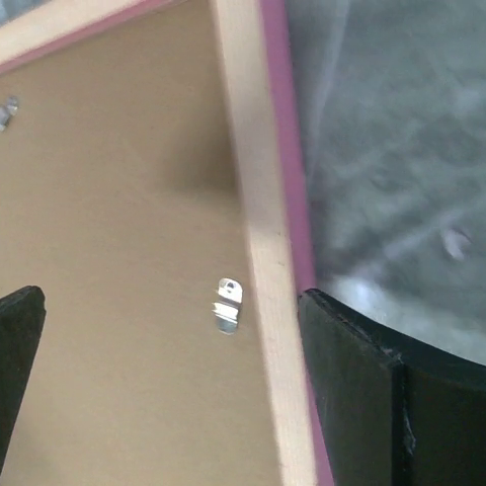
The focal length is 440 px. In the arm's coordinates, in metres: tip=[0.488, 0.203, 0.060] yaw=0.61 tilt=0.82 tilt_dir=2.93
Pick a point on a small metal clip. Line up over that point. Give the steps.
Small metal clip: pixel (228, 306)
Spot straight below the gripper: (232, 262)
Offset right in the picture: about -0.002 m
Offset up in the picture: about -0.020 m
Picture right, in the arm's axes = (cos(yaw), sin(yaw)) = (cos(0.61), sin(0.61)) = (0.820, 0.573)
Picture up, in the arm's axes = (-sin(yaw), cos(yaw)) = (-0.573, 0.820)
Move = offset right * picture right + offset up * picture up = -0.002 * (0.820, 0.573) + (-0.020) * (-0.573, 0.820) = (0.010, -0.018) m
New position = tip + move = (0.488, 0.203) + (0.010, -0.018) = (0.498, 0.185) m
Distance to move = sqrt(0.010^2 + (-0.018)^2) = 0.021 m
Lined up to begin with (within 0.02 m)? 0.021 >= 0.02, so no
